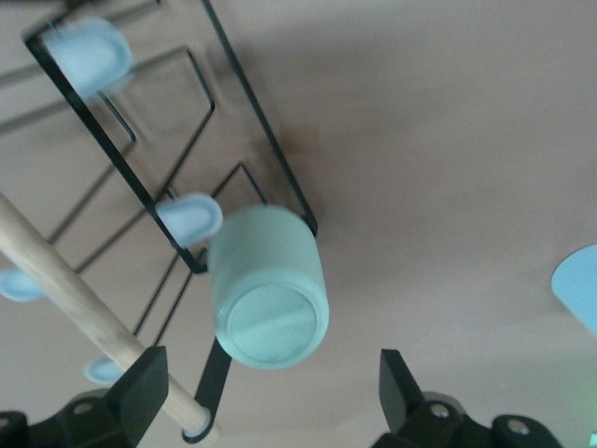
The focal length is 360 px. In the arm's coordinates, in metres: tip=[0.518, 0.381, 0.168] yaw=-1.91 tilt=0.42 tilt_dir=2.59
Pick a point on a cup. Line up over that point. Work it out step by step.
Cup: at (269, 288)
Going straight down, the gripper lands at: (287, 295)
Offset right in the picture ≈ -0.010 m
Offset up in the picture ≈ 0.004 m
Picture right, in the arm's axes = (cos(yaw), sin(yaw)) = (cos(-1.91), sin(-1.91)) = (-0.333, -0.943)
Picture up, in the arm's axes = (-sin(yaw), cos(yaw)) = (0.943, -0.333)
Move = offset right × picture right + offset up × picture up = -0.010 × (-0.333, -0.943) + 0.004 × (0.943, -0.333) = (0.007, 0.008) m
Target = tip + move = (0.518, 0.381) + (0.007, 0.008) = (0.525, 0.389) m
Distance to move = √(0.007² + 0.008²) = 0.011 m
Lined up to begin with (within 0.02 m)? 0.011 < 0.02, so yes
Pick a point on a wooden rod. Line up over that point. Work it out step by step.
Wooden rod: at (85, 299)
Going straight down, the gripper lands at: (287, 295)
Offset right in the picture ≈ -0.081 m
Offset up in the picture ≈ 0.030 m
Picture right, in the arm's axes = (cos(yaw), sin(yaw)) = (cos(-1.91), sin(-1.91)) = (-0.333, -0.943)
Picture up, in the arm's axes = (-sin(yaw), cos(yaw)) = (0.943, -0.333)
Move = offset right × picture right + offset up × picture up = -0.081 × (-0.333, -0.943) + 0.030 × (0.943, -0.333) = (0.055, 0.066) m
Target = tip + move = (0.518, 0.381) + (0.055, 0.066) = (0.573, 0.447) m
Distance to move = √(0.055² + 0.066²) = 0.086 m
Lined up to begin with (within 0.02 m)? 0.086 ≥ 0.02, so no
